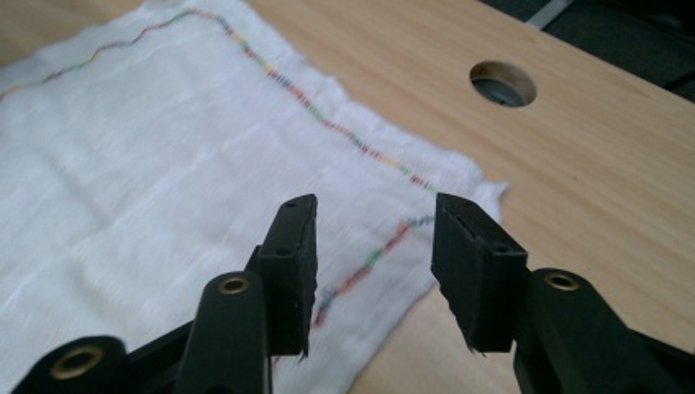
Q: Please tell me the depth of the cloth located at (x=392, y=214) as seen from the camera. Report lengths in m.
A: That's 0.193m.
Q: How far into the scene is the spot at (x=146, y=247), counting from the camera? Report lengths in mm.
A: About 172mm from the camera.
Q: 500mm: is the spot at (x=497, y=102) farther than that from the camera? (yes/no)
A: no
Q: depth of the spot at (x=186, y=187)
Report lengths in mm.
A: Estimated at 191mm.
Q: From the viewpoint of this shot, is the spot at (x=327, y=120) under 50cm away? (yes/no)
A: yes
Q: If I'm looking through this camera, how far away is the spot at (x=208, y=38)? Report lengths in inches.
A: 10.1in.
